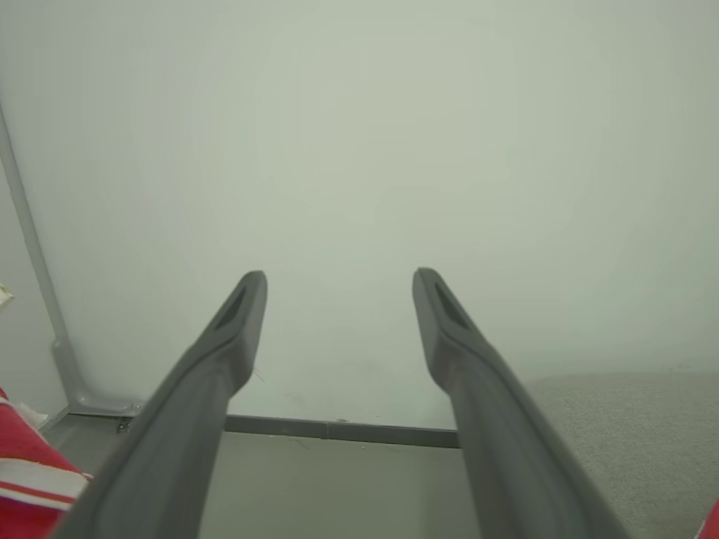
distance camera point <544, 307>
Roughly 72.7 centimeters from the viewpoint.
Could you estimate how far point <191, 266> is from the camera?
That's 78.3 centimeters.
Work out how far point <714, 111> is from point <581, 388>.
I'd say 47.1 centimeters.
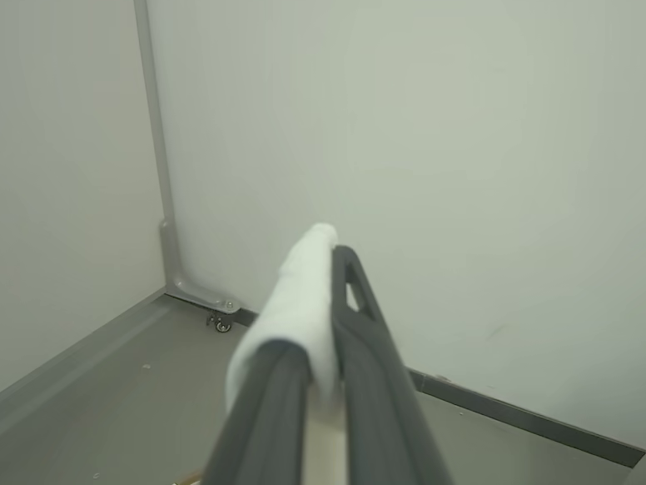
distance camera point <105, 87>
Roughly 81.4 centimeters from the viewpoint.
Could you estimate how far point <126, 276> is from the camera?
That's 93.3 centimeters.
Work out how far point <105, 87> is from point <583, 117>.
I'd say 82.5 centimeters.
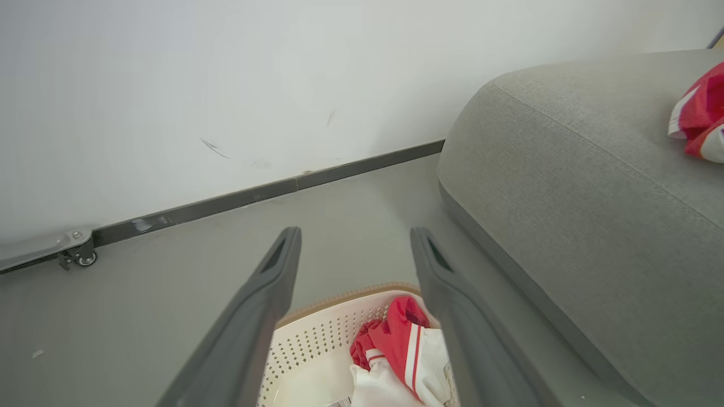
distance camera point <130, 45>
Roughly 42.5 centimeters from the viewpoint.
Could you estimate how far point <285, 198> is from the camera?
That's 75.2 centimeters.
Work out how far point <132, 69> is from point <130, 45>.
I'd say 3.8 centimeters.
